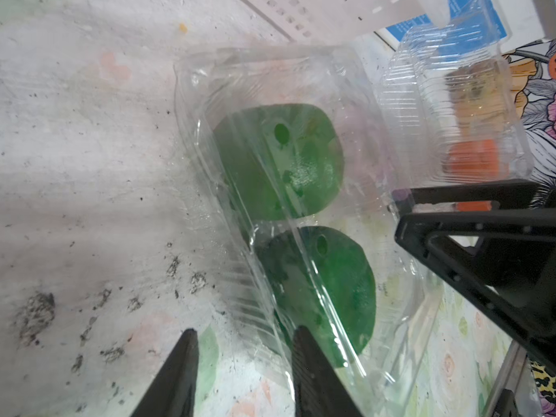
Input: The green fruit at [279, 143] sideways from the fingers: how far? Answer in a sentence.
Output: Compared with the fingertips, the green fruit at [279, 143] sits off to the side by 1.5 cm right.
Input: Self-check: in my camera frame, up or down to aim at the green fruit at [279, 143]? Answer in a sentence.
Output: As shown by the wrist cam, the gripper reaches the green fruit at [279, 143] in aim by moving up.
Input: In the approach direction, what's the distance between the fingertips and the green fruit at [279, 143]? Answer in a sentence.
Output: Measured along the approach axis, the fingertips are short of the green fruit at [279, 143] by 6.8 cm.
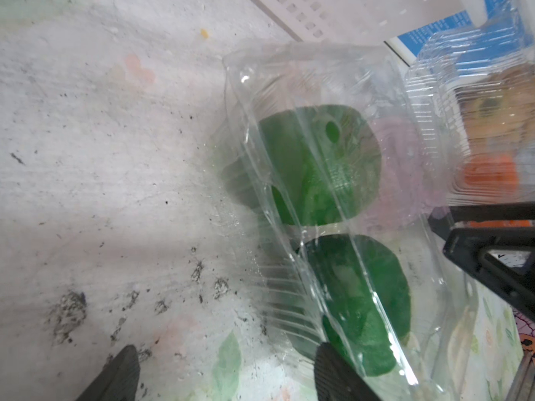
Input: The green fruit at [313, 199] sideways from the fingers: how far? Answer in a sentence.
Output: Compared with the fingertips, the green fruit at [313, 199] sits off to the side by 4.0 cm right.
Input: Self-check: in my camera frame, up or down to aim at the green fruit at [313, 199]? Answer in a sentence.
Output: As shown by the wrist cam, the gripper reaches the green fruit at [313, 199] in aim by moving up.
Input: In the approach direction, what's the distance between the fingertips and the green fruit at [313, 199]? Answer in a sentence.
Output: Measured along the approach axis, the fingertips are short of the green fruit at [313, 199] by 5.1 cm.
